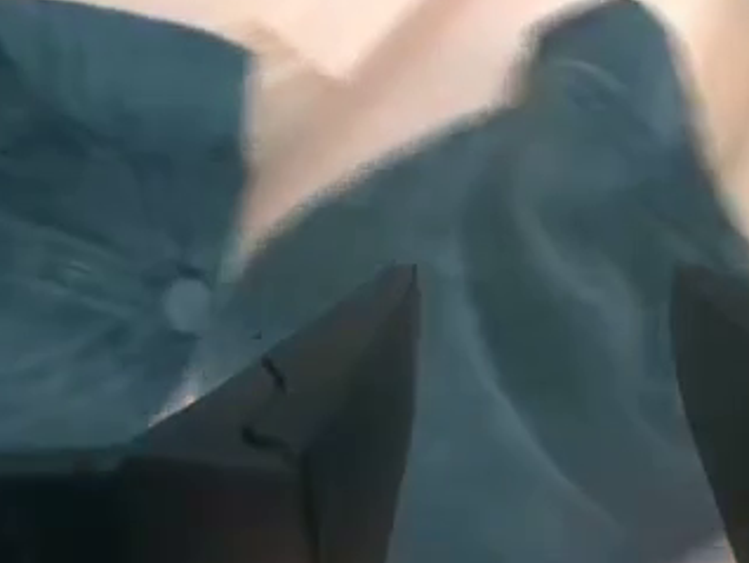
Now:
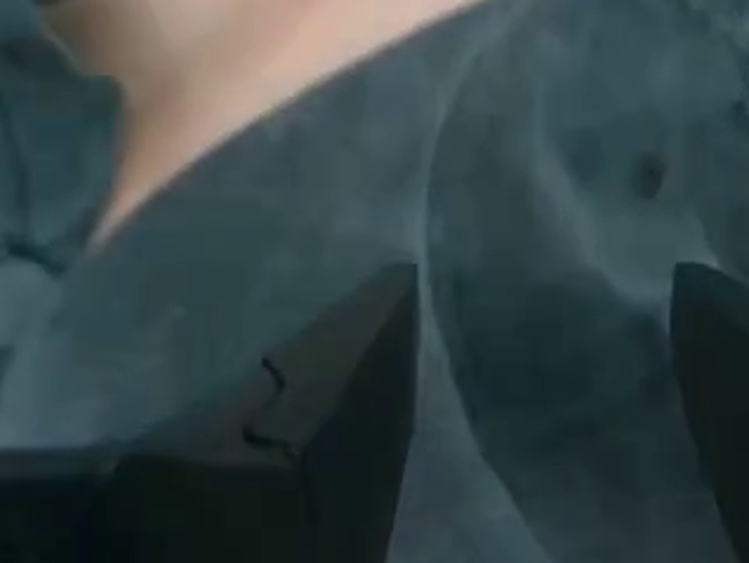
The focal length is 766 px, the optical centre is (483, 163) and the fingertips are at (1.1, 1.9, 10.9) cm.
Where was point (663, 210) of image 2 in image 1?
[593, 254]
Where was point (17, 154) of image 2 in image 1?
[179, 210]
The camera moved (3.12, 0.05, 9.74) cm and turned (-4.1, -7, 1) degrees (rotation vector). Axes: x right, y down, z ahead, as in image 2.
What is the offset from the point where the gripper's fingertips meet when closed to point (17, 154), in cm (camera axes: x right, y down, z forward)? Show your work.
In image 1: (179, 210)
Lens distortion: small
With the camera's turn undone = (179, 210) rotated by (4.1, 7, -1) degrees = (284, 159)
Parallax in x = 284 - 17 = 267 px
Pixels from centre = 284 - 483 = -199 px
Depth = (focal length · move right - pixels from centre · move ahead) / parallax = (766 · 3.12 - (-199) · 9.74) / 267 = (2389.92 - (-1938.26)) / 267 = 4328.18 / 267 = 16.2 cm
Right of the camera = (x - centre x) · depth / focal length = (17 - 483) · 16.2 / 766 = -9.9 cm
Down from the camera = (y - centre y) · depth / focal length = (154 - 163) · 16.2 / 766 = -0.2 cm
Offset = (right, down, depth) - fingertips = (-9.9, -0.2, 16.2) - (1.1, 1.9, 10.9) = (-11.0, -2.1, 5.3) cm
Would the fingertips close on that exact spot? no
